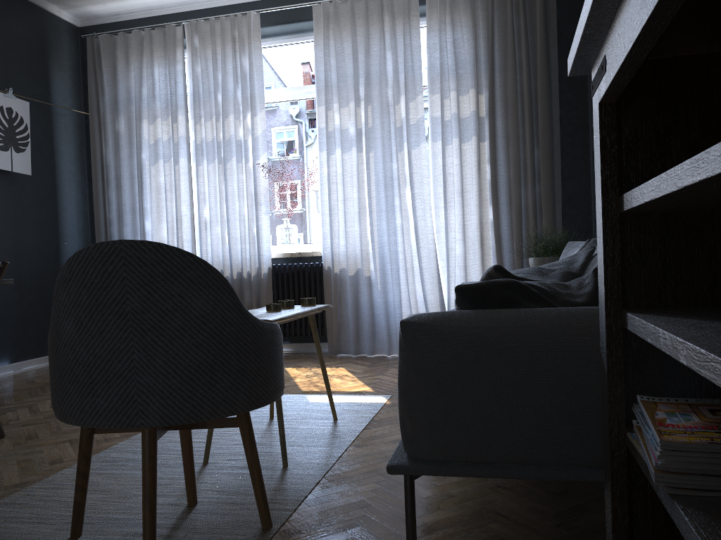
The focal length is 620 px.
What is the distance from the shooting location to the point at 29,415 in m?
3.28

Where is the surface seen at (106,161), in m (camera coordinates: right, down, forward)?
(-2.21, -1.03, 5.42)

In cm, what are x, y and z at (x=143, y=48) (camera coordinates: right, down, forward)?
(-184, -197, 530)

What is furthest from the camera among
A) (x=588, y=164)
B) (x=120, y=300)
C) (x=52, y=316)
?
(x=588, y=164)

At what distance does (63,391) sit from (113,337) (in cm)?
23

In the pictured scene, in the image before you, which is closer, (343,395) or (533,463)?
(533,463)

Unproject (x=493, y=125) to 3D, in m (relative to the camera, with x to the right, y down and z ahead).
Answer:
(0.98, -1.13, 4.57)

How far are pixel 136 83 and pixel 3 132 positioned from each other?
3.80 feet

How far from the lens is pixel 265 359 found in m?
1.68

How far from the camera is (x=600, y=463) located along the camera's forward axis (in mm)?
1445

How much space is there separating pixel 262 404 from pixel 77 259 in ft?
1.95

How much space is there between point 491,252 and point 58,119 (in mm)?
3789

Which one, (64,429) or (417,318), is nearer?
(417,318)

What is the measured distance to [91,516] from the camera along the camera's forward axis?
1875 mm

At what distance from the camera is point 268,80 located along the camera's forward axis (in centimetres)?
542

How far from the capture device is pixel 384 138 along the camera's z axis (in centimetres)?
477

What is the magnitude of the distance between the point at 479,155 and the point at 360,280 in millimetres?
1309

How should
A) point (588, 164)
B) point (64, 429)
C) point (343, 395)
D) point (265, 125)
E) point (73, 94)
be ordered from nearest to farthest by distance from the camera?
point (64, 429) → point (343, 395) → point (588, 164) → point (265, 125) → point (73, 94)

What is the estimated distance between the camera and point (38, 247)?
5028mm

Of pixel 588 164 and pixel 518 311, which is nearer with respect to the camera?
pixel 518 311

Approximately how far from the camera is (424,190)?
4.73 m

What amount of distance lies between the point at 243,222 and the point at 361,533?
12.1 ft

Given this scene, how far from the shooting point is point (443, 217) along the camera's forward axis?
472 centimetres
